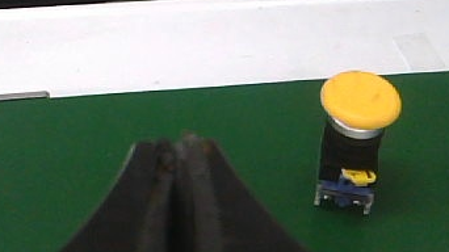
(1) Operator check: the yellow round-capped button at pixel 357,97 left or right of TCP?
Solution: right
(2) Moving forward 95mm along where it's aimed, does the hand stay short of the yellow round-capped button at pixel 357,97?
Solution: Yes
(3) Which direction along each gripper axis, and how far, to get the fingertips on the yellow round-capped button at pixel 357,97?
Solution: Right: 96mm, down: 71mm, forward: 198mm
